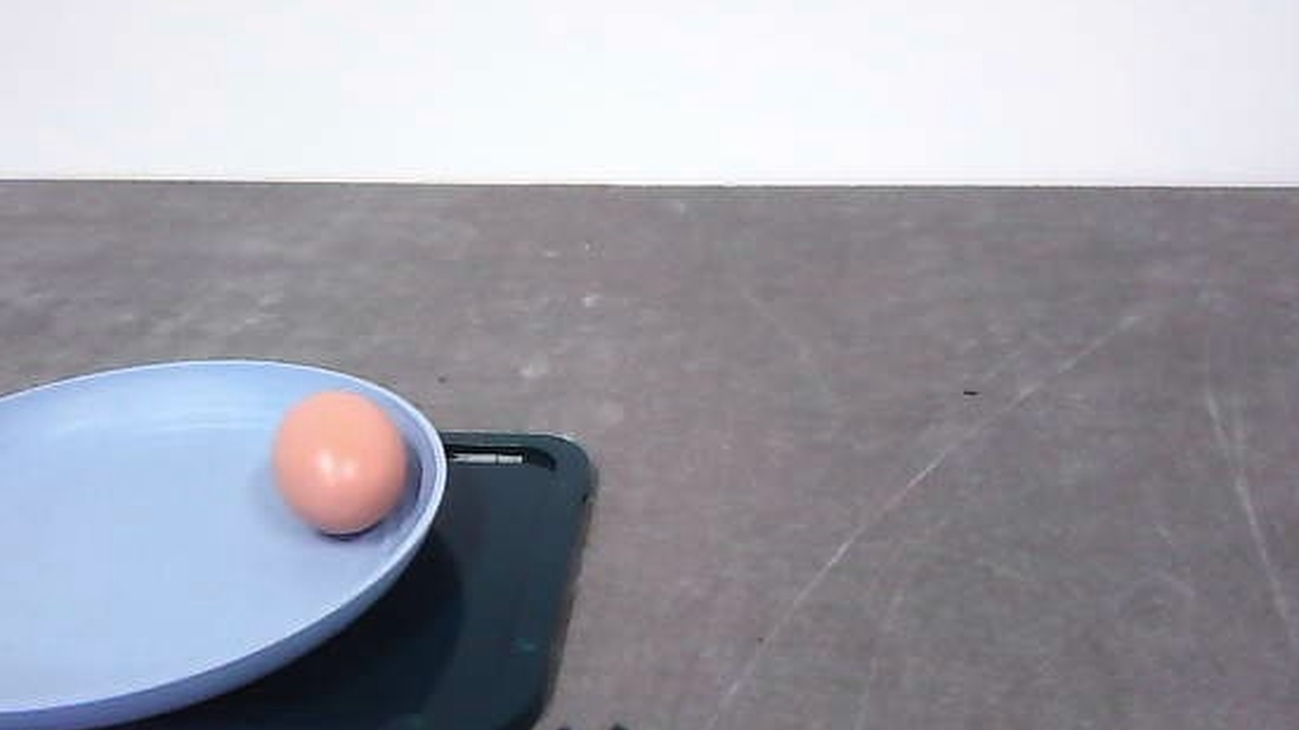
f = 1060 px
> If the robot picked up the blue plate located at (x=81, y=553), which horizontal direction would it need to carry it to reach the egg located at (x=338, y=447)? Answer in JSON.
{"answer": "right"}
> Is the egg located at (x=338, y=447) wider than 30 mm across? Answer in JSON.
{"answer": true}
